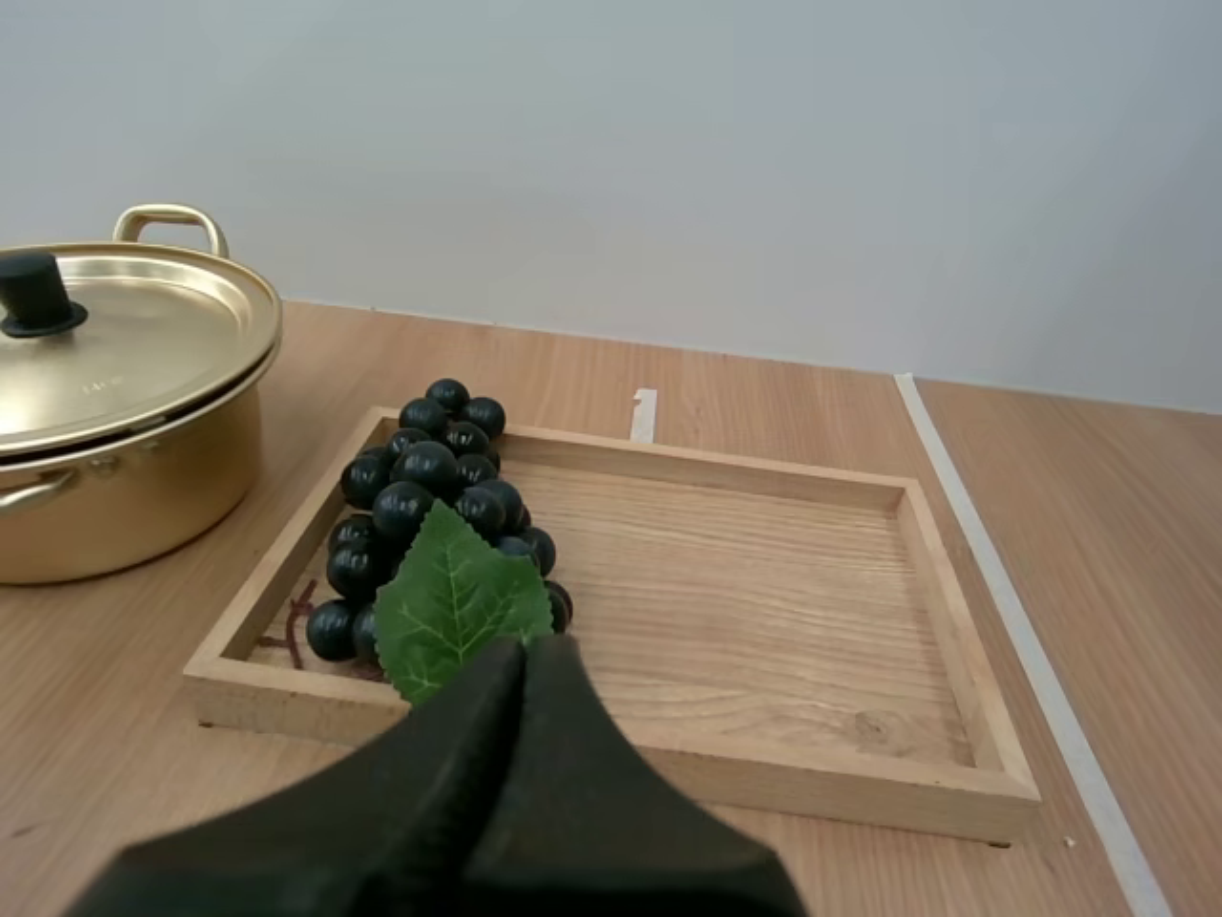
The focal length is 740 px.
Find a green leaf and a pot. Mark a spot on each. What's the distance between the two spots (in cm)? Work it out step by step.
Green leaf: at (461, 593), depth ~ 22.2 cm
Pot: at (138, 348), depth ~ 28.0 cm
Offset in the image plane ~ 15.9 cm
Depth offset = 28.0 - 22.2 = 5.8 cm
Total distance = sqrt(offset in the image plane**2 + depth offset**2) = sqrt(15.9**2 + 5.8**2) = 16.9 cm
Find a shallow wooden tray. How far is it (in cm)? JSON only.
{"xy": [774, 629], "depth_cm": 28.3}
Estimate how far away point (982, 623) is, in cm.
30.7
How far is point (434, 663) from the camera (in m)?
0.215
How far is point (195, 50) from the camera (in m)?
0.406
